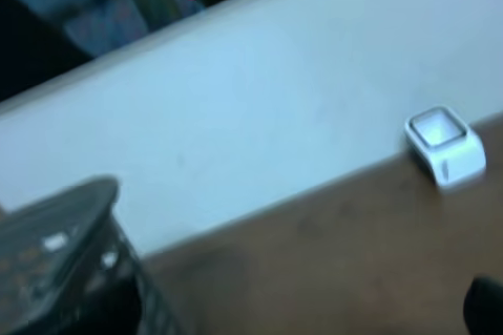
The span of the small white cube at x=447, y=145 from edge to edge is 4 inches.
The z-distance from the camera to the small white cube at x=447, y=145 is 21 inches.
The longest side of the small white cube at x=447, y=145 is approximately 5 inches.
